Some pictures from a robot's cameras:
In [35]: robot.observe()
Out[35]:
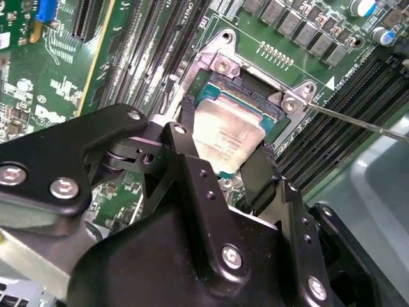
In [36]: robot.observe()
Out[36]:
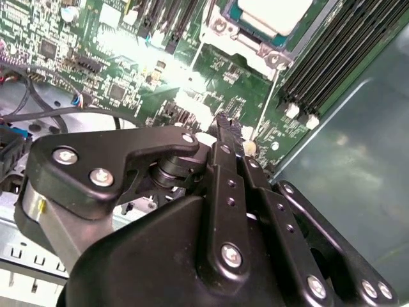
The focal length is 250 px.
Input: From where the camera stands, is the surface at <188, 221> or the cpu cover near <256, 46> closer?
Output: the surface at <188, 221>
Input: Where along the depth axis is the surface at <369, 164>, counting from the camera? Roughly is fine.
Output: 225 millimetres.
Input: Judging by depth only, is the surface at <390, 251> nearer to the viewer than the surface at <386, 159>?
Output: no
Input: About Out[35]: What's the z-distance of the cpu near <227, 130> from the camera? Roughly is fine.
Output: That's 144 millimetres.
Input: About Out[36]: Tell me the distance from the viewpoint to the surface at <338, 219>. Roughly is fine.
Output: 270 millimetres, roughly.
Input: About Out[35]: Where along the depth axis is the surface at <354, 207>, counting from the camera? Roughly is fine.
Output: About 162 millimetres from the camera.
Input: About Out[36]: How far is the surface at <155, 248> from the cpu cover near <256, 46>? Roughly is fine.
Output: It comes to 163 millimetres.
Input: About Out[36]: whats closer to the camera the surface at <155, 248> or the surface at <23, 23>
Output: Closer: the surface at <155, 248>
